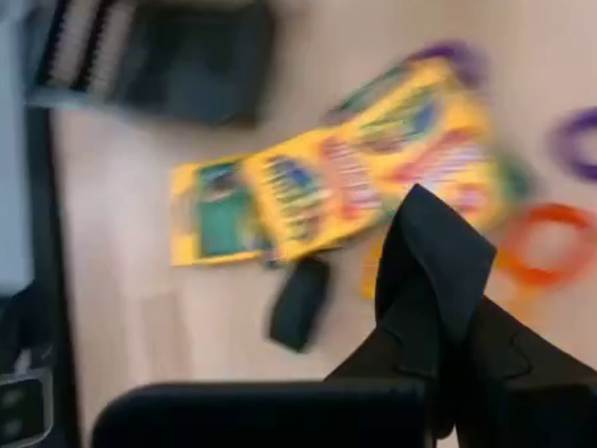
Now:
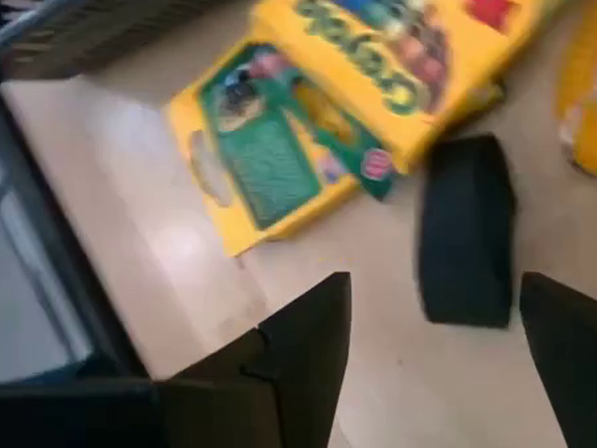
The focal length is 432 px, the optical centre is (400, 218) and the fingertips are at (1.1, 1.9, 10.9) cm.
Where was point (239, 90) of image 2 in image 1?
[221, 182]
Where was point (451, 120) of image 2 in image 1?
[313, 251]
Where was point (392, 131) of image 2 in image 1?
[284, 245]
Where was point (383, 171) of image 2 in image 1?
[272, 259]
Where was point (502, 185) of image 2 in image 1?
[323, 287]
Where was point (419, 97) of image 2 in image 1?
[304, 235]
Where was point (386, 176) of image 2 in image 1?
[273, 261]
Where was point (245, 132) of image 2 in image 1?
[213, 205]
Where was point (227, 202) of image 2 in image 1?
[187, 233]
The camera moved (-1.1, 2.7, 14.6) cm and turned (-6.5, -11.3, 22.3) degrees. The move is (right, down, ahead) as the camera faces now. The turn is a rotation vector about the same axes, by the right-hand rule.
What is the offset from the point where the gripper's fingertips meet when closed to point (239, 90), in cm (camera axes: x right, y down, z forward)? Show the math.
Match in image 1: (221, 182)
Lens distortion: small
Without the rotation = (221, 182) rotated by (6.5, 11.3, -22.3) degrees = (302, 188)
Disparity in y = 188 − 90 = 98 px
Pixels from centre = 188 − 218 = -30 px
Depth = (focal length × move down − pixels from centre × move ahead) / disparity = (432 × 2.7 − (-30) × 14.6) / 98 = (1166.4 − (-438)) / 98 = 1604.4 / 98 = 16.4 cm
Right of the camera = (x − centre x) × depth / focal length = (239 − 400) × 16.4 / 432 = -6.1 cm
Down from the camera = (y − centre y) × depth / focal length = (90 − 218) × 16.4 / 432 = -4.9 cm
From the fingertips = (right, down, depth) − fingertips = (-6.1, -4.9, 16.4) − (1.1, 1.9, 10.9) = (-7.2, -6.8, 5.5) cm
Would the fingertips close on that exact spot? no
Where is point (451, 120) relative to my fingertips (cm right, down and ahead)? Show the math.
Match in image 1: (313, 251)
Lens distortion: small
Without the rotation = (313, 251) rotated by (6.5, 11.3, -22.3) degrees = (407, 216)
Disparity in y = 216 − 120 = 96 px
Pixels from centre = 216 − 218 = -2 px
Depth = (focal length × move down − pixels from centre × move ahead) / disparity = (432 × 2.7 − (-2) × 14.6) / 96 = (1166.4 − (-29.2)) / 96 = 1195.6 / 96 = 12.5 cm
Right of the camera = (x − centre x) × depth / focal length = (451 − 400) × 12.5 / 432 = 1.5 cm
Down from the camera = (y − centre y) × depth / focal length = (120 − 218) × 12.5 / 432 = -2.8 cm
From the fingertips = (right, down, depth) − fingertips = (1.5, -2.8, 12.5) − (1.1, 1.9, 10.9) = (0.4, -4.7, 1.6) cm
Would the fingertips close on that exact spot? no
